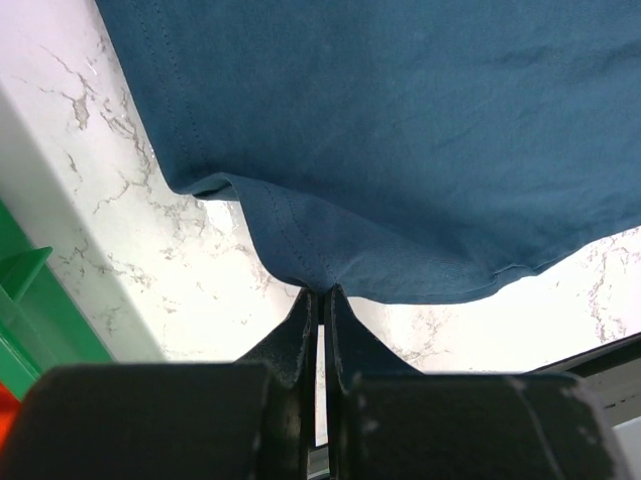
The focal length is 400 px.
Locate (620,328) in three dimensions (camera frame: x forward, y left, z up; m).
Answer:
(0.325, -0.253, -0.075)

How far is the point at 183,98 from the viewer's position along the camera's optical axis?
0.501ft

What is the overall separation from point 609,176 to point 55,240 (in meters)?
0.29

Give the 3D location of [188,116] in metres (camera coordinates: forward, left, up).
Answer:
(0.156, 0.052, 0.049)

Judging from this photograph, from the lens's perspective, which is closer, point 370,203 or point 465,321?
point 370,203

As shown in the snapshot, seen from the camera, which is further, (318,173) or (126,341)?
(126,341)

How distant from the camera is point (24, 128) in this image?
146 mm

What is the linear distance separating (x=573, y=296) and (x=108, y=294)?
11.96 inches

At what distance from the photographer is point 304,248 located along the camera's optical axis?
156 mm

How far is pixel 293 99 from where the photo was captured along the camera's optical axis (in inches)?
6.40

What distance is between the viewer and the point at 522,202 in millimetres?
217

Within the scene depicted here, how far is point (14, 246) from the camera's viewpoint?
0.15m

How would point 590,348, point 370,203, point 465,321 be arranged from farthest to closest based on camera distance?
point 590,348 > point 465,321 > point 370,203

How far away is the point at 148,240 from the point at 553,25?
20.4cm

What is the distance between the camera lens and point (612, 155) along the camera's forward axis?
0.21 metres

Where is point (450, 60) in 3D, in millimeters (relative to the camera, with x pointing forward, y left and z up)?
(168, -56, 77)

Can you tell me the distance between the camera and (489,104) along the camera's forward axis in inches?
7.23

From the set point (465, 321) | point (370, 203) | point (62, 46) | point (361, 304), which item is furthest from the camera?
point (465, 321)

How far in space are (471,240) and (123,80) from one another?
0.18 m

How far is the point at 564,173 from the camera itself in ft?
0.70

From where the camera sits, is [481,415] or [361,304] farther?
[361,304]

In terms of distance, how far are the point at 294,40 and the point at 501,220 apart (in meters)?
0.15

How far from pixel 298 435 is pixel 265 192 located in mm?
110
